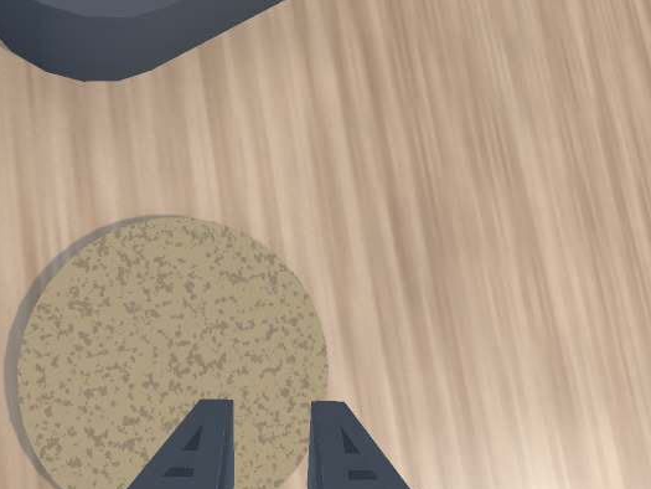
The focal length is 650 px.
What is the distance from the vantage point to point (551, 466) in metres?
0.22

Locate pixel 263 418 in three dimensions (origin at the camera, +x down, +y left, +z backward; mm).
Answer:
(50, 18, -184)

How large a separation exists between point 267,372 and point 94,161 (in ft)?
0.26

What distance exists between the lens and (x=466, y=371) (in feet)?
0.71

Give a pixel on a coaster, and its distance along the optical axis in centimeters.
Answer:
(168, 351), 17.8 centimeters

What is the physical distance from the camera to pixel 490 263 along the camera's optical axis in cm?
22.9

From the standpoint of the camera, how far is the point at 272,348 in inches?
7.44

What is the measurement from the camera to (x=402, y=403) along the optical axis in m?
0.21

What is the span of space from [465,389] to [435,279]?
0.04 meters

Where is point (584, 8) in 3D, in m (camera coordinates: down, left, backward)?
(-0.096, -0.105, -0.272)

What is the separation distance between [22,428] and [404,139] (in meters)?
0.15

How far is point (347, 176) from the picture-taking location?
21.5 centimetres

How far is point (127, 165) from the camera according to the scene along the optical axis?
0.617 ft

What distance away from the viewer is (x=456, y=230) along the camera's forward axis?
0.744ft

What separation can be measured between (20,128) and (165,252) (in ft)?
0.18
